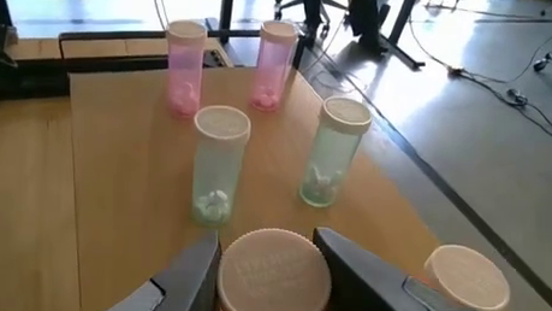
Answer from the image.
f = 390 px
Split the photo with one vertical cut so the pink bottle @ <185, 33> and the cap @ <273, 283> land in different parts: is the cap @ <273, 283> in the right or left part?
right

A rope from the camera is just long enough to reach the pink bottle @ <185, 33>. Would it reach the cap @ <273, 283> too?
yes

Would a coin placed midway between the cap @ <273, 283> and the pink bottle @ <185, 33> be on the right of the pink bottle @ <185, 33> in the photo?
yes

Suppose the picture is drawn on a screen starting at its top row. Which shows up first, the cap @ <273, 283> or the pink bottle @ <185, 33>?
the pink bottle

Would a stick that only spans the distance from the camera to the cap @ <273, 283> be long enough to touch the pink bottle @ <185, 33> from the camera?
no

